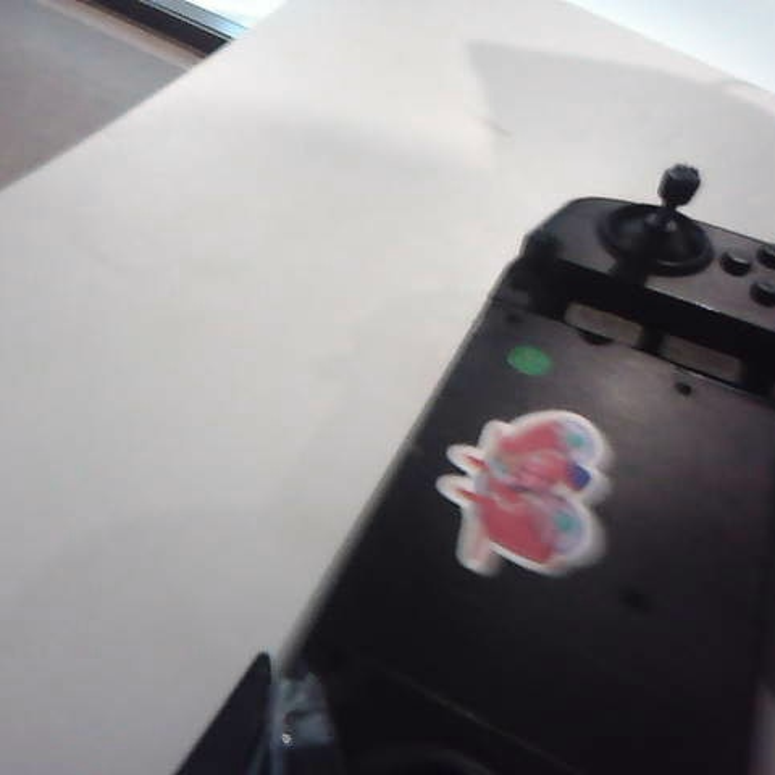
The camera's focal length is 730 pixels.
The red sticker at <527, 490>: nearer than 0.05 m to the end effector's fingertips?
no

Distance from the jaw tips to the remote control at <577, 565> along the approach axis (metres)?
about 0.049 m

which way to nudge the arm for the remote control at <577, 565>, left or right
right

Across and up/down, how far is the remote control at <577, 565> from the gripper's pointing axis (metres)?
right: 0.055 m; down: 0.025 m

